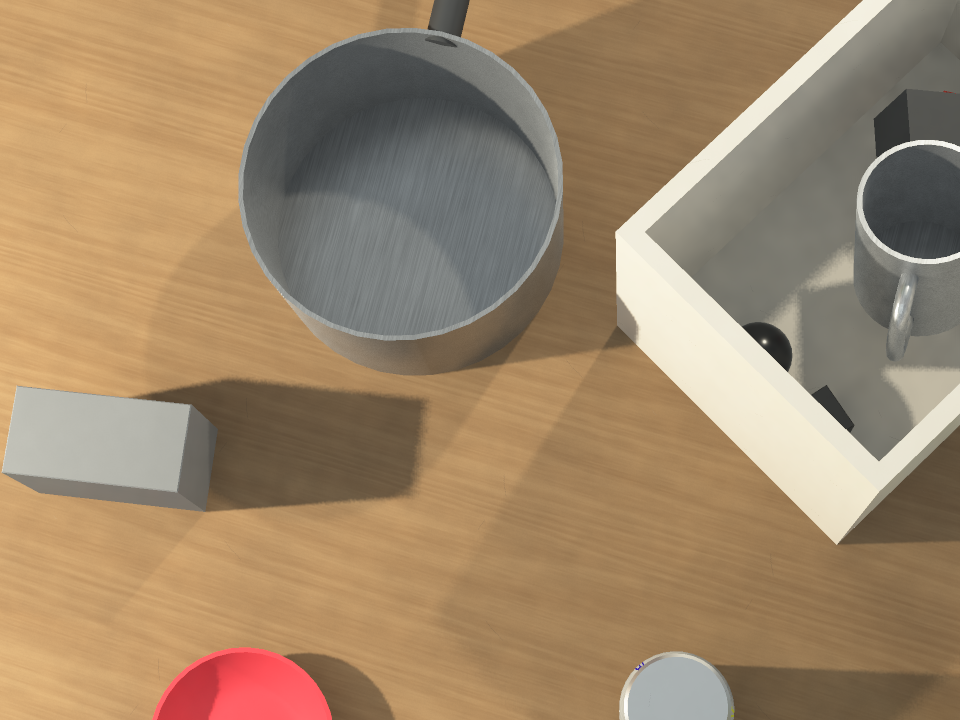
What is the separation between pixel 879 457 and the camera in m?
1.29

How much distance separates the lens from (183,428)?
124.2 cm

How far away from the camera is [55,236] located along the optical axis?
136.4 cm

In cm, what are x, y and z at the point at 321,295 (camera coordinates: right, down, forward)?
(-10.5, -4.3, 133.7)

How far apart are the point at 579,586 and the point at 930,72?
0.41 m

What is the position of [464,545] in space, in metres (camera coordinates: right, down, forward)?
(-0.010, 0.119, 1.299)

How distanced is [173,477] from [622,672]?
30.7 cm

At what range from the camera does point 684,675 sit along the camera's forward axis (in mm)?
1158

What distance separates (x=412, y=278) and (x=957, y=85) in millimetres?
383

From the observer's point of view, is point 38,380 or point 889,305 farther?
point 38,380

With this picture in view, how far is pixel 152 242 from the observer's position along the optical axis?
1358 millimetres

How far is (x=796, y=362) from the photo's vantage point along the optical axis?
1.31m

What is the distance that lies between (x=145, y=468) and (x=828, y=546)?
17.00 inches

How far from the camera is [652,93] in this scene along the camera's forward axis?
1.36 metres

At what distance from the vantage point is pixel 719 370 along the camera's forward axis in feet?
3.83

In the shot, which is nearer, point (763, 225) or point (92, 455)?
point (92, 455)
